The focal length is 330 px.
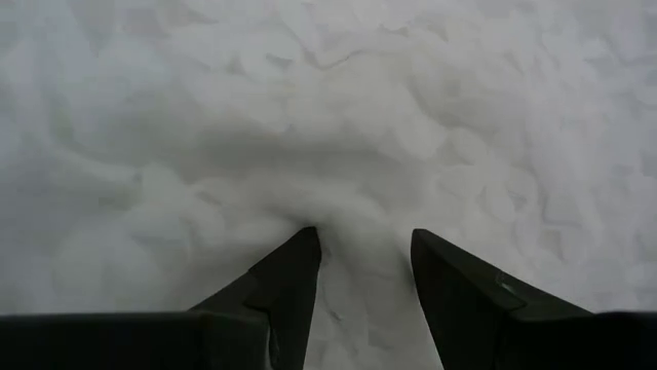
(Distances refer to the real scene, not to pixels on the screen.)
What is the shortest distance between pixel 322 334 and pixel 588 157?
0.125 metres

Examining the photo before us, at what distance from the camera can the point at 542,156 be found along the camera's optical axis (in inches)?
4.94

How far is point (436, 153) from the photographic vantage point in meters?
0.116

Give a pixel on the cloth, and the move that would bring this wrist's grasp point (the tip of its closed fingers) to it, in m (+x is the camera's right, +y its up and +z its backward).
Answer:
(365, 247), offset (0.001, 0.000, 0.001)

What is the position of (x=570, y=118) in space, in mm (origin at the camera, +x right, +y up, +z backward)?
(96, 28, -132)

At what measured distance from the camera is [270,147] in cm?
10.3

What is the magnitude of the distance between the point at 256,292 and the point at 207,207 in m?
0.043

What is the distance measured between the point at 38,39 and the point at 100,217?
0.053 meters

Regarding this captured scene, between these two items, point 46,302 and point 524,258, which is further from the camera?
point 524,258

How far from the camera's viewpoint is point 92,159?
0.305 feet

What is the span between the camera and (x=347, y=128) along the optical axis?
0.107 meters

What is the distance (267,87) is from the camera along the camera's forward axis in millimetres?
103

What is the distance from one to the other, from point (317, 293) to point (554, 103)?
0.117m

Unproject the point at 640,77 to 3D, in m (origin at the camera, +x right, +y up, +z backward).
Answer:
(0.134, 0.048, -0.143)

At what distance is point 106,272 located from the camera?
91mm

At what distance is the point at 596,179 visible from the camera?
0.132 m
